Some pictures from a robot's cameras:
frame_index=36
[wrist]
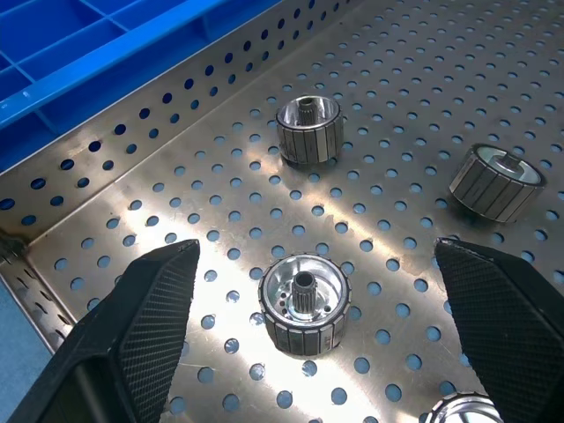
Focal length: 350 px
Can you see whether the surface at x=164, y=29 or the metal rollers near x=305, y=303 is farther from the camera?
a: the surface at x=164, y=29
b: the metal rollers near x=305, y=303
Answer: a
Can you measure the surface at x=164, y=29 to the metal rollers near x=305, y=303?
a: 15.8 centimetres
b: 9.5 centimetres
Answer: a
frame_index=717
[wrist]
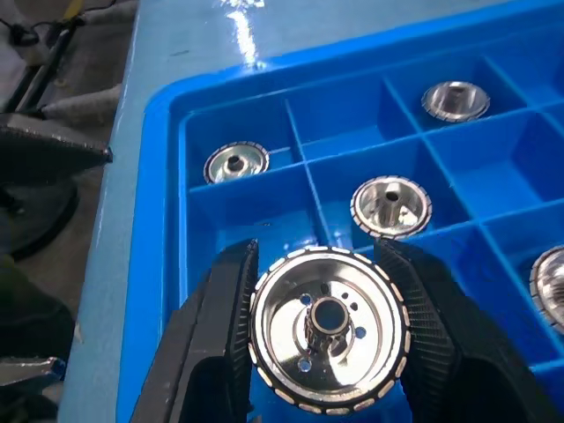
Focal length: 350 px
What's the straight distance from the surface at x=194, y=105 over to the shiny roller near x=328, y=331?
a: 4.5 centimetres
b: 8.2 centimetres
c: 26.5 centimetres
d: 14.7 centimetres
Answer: d
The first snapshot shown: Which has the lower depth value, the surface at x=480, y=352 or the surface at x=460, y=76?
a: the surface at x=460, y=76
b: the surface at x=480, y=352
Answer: b
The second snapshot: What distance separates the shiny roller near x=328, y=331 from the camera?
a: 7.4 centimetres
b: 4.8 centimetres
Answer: a
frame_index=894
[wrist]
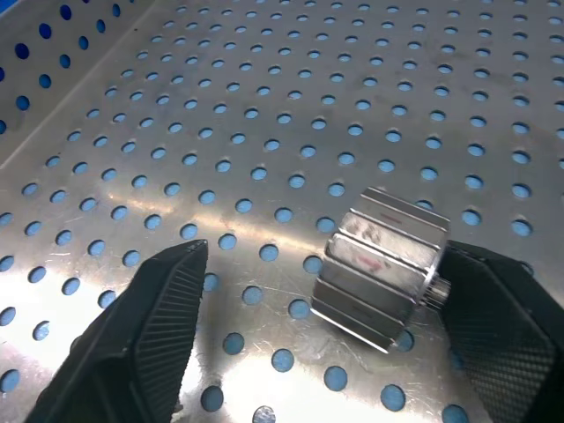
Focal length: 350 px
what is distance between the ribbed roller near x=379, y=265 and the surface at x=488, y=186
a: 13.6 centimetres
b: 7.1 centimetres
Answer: b
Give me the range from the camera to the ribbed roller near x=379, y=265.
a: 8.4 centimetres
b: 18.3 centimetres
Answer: a
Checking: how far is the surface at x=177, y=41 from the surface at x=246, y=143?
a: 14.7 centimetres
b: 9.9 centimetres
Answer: b
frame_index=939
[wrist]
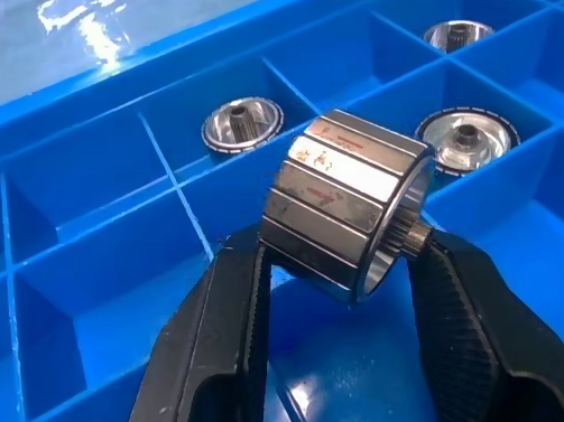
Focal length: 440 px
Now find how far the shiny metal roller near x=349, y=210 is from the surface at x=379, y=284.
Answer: 2.1 centimetres
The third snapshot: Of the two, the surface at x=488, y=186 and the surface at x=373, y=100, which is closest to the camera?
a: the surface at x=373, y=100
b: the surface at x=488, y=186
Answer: b
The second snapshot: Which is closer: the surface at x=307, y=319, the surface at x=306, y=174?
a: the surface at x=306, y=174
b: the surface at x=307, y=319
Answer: b
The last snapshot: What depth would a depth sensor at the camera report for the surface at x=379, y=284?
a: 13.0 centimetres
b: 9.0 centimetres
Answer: b
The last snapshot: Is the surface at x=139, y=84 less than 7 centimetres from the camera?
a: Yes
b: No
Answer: b
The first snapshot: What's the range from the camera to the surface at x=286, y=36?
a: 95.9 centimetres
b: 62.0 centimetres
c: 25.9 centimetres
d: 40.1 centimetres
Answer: c
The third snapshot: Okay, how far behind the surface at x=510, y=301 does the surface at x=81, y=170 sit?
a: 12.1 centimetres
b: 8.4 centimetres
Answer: b
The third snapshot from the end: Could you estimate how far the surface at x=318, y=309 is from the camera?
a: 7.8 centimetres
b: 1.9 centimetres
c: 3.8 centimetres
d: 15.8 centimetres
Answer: a
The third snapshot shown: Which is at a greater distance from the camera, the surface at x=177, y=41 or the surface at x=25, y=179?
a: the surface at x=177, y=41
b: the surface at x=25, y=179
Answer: a
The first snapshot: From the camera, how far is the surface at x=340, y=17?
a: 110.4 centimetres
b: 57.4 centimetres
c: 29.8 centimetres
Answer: c
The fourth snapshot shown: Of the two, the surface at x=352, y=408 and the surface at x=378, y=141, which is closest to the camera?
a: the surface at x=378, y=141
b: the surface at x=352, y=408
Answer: a
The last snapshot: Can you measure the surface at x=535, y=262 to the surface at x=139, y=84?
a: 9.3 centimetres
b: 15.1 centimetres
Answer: b
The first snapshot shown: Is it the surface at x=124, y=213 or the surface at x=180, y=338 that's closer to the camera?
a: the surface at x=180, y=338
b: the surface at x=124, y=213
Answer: a
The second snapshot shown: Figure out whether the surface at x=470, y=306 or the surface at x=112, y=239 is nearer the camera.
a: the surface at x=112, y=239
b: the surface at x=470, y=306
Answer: b
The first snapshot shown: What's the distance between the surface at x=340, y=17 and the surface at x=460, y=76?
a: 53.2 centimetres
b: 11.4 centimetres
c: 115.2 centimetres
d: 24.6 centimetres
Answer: b
